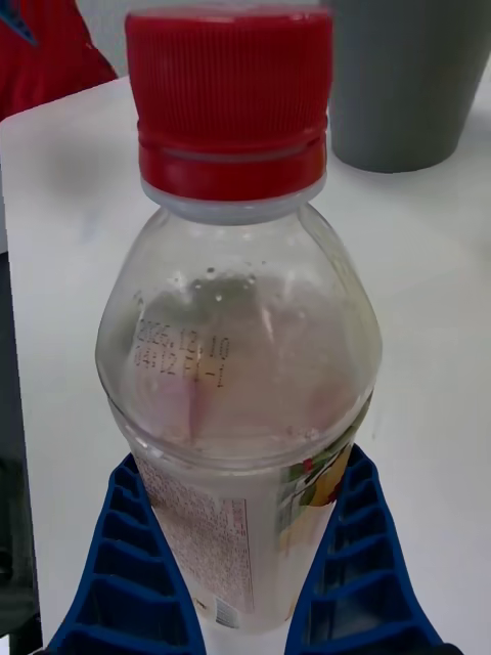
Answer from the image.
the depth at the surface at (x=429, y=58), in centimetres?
37.3 centimetres
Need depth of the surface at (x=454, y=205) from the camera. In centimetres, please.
42.2 centimetres
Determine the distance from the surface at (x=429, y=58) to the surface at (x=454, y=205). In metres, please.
0.141 metres
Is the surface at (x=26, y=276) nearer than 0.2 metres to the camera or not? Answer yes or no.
no
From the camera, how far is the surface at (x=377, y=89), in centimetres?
40.4 centimetres
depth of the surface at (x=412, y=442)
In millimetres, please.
268 millimetres
